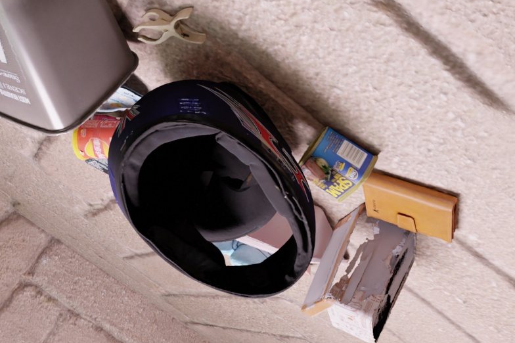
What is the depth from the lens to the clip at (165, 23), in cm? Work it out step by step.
Opposite edges: (137, 37), (206, 36)
True size across the line of sight: about 9.2 cm
Size in the image = sqrt((206 - 137)^2 + (37 - 36)^2) = 69 px
Focal length: about 600 px
Distance = focal length * true size / size in the image = 600 * 9.2 / 69 = 80.0 cm
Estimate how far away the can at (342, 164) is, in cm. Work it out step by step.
Opposite edges: (309, 144), (364, 181)
True size across the line of sight: about 9.3 cm
Size in the image = sqrt((364 - 309)^2 + (181 - 144)^2) = 66 px
Distance = focal length * true size / size in the image = 600 * 9.3 / 66 = 84.5 cm
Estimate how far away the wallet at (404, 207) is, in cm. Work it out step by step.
Opposite edges: (363, 192), (456, 220)
True size across the line of sight: about 14.0 cm
Size in the image = sqrt((456 - 363)^2 + (220 - 192)^2) = 97 px
Distance = focal length * true size / size in the image = 600 * 14.0 / 97 = 86.6 cm
